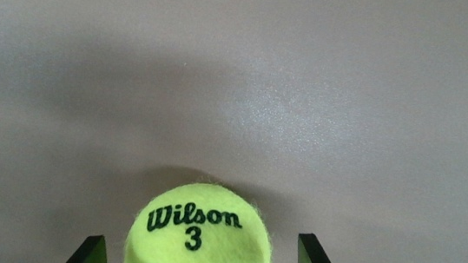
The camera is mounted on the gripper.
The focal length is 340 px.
fingertip distance (the ball):
32 mm
